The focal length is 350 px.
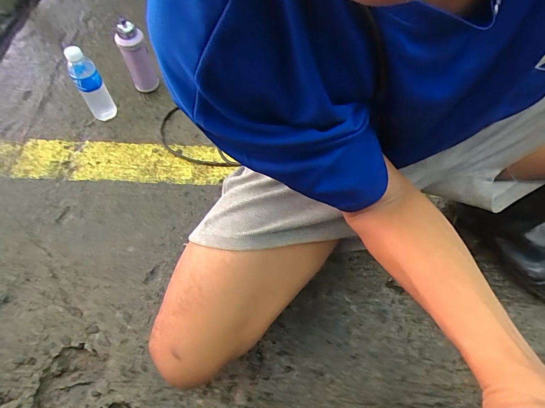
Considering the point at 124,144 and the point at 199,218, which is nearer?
the point at 199,218

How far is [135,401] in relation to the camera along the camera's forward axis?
21.05 inches

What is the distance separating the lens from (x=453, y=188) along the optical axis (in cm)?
47.1

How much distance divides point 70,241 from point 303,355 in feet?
1.60

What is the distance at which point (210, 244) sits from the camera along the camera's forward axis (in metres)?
0.44

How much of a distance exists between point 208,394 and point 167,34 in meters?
0.53

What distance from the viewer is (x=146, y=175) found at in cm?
74.6

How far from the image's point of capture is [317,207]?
432mm

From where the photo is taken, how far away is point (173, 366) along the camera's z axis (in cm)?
43.7

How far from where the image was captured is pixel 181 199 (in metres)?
0.72

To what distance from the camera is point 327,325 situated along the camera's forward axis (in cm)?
60.2

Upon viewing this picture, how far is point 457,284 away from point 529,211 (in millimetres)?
374

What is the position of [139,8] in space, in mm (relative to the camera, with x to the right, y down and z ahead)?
(-409, -603, 1064)

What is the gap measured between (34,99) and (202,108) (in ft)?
2.86

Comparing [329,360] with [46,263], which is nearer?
[329,360]

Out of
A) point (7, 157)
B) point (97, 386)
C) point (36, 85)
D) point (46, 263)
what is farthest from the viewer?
point (36, 85)

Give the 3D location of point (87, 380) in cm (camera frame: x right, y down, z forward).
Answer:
(-29.8, 28.4, 55.5)

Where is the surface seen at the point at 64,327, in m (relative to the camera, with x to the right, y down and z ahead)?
(-0.351, 0.210, 0.585)

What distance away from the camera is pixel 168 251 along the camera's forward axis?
65.6 cm

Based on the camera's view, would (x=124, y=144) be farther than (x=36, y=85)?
No

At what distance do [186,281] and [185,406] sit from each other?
0.23 m

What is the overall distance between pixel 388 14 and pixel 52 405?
26.69 inches

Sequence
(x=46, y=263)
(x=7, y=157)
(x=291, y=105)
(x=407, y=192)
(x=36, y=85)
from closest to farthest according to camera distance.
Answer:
(x=291, y=105)
(x=407, y=192)
(x=46, y=263)
(x=7, y=157)
(x=36, y=85)
